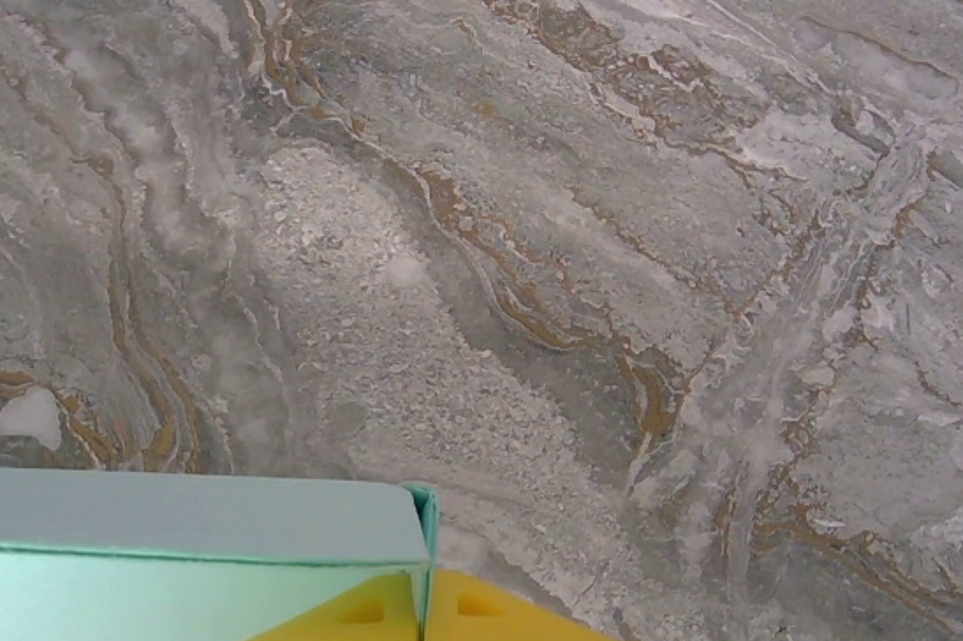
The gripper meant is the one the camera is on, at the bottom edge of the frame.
Distance from the end of the fingers to the box @ [110, 518], please. Roughly is fine. Tell me briefly.
Answer: Distance is 5 cm.
